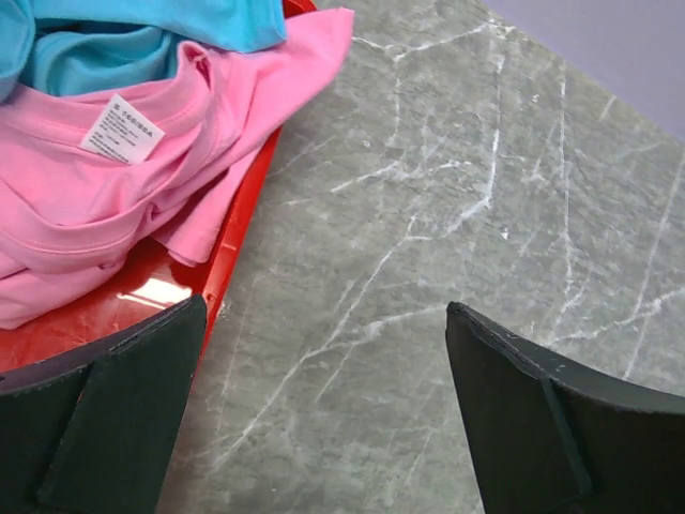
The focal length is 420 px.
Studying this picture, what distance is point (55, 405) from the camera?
0.072 meters

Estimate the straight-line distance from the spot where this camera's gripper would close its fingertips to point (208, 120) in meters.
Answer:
0.156

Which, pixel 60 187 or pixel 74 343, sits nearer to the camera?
pixel 60 187

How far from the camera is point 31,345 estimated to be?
277 mm

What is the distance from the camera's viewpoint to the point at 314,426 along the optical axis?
333mm

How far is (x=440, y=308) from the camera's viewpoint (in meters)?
0.398

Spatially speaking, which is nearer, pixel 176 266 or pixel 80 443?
pixel 80 443

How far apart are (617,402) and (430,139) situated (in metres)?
0.408

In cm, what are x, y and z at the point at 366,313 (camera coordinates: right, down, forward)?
(2.3, 4.7, 37.1)

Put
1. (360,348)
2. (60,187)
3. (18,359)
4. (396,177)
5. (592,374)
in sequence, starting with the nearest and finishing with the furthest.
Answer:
(592,374)
(60,187)
(18,359)
(360,348)
(396,177)

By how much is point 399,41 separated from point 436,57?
0.154ft

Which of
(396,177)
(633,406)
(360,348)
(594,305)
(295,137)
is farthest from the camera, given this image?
(594,305)

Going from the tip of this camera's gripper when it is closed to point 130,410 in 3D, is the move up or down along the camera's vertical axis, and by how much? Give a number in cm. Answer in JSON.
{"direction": "down", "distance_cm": 1.8}

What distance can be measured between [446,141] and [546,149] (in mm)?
143

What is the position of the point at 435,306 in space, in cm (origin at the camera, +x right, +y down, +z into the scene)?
(8.9, 4.4, 39.6)

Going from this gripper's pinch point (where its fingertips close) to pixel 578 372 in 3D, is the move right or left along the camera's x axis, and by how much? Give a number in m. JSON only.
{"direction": "right", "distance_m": 0.055}

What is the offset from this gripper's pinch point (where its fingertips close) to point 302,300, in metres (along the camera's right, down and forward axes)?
(-0.027, 0.016, 0.204)

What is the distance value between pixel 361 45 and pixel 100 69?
0.290 m

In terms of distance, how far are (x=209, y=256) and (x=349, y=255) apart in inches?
5.47

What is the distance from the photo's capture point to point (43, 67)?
0.218 metres

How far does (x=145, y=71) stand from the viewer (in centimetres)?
23.3

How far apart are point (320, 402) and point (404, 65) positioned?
0.356 meters

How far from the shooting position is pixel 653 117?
1.928ft

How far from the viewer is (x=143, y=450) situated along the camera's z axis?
104 millimetres

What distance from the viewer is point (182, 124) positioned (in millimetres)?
235

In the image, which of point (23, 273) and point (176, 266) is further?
point (176, 266)

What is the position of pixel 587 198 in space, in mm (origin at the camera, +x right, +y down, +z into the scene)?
(299, -74, 505)
